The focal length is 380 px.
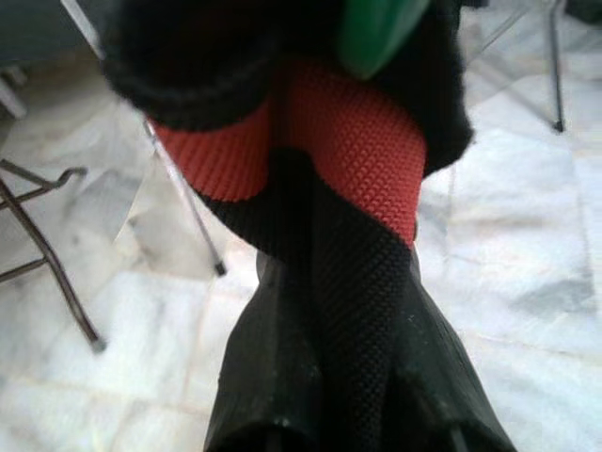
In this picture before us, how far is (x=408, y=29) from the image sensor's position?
0.070m

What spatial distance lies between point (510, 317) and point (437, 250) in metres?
0.207

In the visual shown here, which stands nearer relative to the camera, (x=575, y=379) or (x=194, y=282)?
(x=575, y=379)

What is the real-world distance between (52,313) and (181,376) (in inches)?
14.56

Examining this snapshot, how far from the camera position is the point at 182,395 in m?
0.761

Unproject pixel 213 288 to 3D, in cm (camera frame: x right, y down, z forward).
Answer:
(-20.7, 14.2, 88.8)

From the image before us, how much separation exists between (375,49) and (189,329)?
2.793 ft

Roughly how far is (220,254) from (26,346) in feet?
1.558

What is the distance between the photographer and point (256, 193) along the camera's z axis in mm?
63

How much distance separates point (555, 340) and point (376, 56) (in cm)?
88.9

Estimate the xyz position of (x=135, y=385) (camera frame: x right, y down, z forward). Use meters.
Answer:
(-0.344, 0.328, 0.780)

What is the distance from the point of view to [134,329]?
0.847 metres

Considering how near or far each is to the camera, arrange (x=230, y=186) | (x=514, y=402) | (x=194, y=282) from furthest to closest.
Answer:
(x=194, y=282) > (x=514, y=402) > (x=230, y=186)

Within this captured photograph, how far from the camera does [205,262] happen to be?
3.053ft

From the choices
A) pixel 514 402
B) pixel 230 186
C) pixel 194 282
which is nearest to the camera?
pixel 230 186

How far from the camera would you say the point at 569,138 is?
3.455 ft

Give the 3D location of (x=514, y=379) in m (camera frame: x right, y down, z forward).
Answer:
(0.413, 0.291, 0.721)

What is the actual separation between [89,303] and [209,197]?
38.48 inches

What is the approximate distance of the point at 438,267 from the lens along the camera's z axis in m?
0.865

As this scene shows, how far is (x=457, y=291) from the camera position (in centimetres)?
82.9

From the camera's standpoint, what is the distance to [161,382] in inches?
30.66

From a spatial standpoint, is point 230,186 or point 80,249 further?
point 80,249

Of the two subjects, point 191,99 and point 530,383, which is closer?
point 191,99
